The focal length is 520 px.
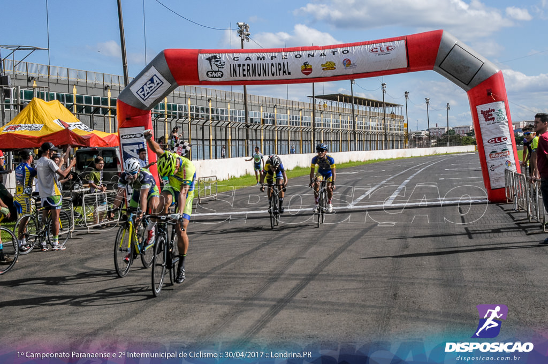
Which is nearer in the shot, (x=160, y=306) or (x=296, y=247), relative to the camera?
(x=160, y=306)

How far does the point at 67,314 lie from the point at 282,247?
4.30 metres

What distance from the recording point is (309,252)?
8586 mm

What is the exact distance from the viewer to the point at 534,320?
488cm

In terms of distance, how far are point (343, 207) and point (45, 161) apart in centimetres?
820

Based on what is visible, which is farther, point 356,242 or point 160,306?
point 356,242

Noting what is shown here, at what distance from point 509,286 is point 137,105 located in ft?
38.5

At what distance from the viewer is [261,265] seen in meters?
7.73

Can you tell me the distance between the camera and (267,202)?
55.5ft

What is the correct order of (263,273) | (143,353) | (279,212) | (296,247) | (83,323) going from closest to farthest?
(143,353), (83,323), (263,273), (296,247), (279,212)

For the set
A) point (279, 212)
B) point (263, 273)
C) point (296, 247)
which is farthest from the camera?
point (279, 212)

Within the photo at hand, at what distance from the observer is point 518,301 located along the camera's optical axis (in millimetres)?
5512

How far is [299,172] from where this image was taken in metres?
34.6

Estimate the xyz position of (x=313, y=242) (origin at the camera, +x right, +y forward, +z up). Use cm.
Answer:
(73, 953, -112)

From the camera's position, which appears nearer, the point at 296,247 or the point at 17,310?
the point at 17,310

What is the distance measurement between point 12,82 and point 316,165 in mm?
23650

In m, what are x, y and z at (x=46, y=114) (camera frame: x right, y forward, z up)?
(-7.19, 16.28, 2.14)

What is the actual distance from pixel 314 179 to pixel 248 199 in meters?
5.98

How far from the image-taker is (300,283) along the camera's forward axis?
6598mm

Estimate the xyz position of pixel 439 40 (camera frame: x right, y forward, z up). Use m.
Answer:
(4.39, 13.70, 3.75)

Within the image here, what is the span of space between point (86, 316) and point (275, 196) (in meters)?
6.66

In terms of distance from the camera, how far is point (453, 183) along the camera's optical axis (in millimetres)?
21453

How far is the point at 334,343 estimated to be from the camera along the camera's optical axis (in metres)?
4.46
